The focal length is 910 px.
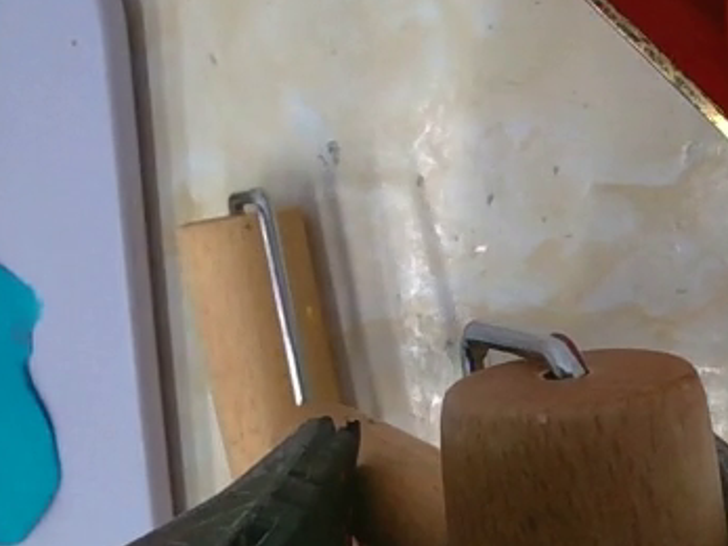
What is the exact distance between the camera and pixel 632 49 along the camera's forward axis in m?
0.18

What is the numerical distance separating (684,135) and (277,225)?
10.1 centimetres

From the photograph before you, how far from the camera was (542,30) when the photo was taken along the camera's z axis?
0.19 m

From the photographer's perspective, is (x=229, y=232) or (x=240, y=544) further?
(x=229, y=232)

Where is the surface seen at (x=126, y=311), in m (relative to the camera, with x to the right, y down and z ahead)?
(-0.066, 0.011, 0.276)

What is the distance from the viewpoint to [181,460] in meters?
0.29

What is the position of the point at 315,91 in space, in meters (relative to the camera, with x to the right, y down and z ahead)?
(-0.011, -0.045, 0.233)

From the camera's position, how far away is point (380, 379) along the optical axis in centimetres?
23.9

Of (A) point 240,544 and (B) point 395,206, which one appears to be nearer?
(A) point 240,544

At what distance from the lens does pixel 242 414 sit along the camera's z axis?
0.23 m

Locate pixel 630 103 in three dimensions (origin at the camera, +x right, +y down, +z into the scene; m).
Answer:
(0.056, -0.036, 0.185)

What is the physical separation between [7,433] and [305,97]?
174mm

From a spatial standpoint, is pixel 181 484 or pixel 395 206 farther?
pixel 181 484

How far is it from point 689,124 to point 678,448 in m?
0.10

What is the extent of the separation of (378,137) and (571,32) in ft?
0.18

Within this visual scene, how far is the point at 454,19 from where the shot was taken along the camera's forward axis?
20.6 centimetres

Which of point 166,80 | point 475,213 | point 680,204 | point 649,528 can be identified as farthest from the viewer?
point 166,80

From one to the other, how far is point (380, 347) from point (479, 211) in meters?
0.05

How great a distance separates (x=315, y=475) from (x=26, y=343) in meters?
0.23

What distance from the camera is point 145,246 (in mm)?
275

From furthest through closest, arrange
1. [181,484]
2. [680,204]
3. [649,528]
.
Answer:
[181,484] > [680,204] > [649,528]

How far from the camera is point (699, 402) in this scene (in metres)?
0.10

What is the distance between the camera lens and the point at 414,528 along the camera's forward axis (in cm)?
12.4
